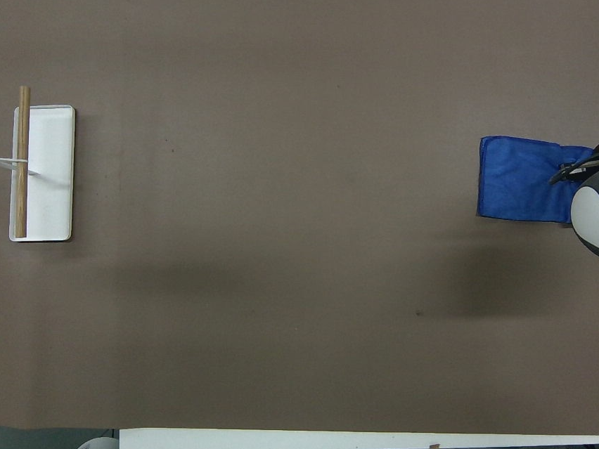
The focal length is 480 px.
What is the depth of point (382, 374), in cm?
83.0
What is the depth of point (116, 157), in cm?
85.1
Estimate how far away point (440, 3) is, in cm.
88.4
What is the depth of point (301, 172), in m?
0.856
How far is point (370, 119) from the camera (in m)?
0.870
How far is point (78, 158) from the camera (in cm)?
85.0
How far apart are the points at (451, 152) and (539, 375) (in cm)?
41.8
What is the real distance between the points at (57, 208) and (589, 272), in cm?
94.4
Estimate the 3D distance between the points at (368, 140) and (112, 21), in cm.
51.9
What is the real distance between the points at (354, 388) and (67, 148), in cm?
66.1
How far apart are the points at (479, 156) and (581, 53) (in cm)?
27.0
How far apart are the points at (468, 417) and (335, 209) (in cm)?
42.3
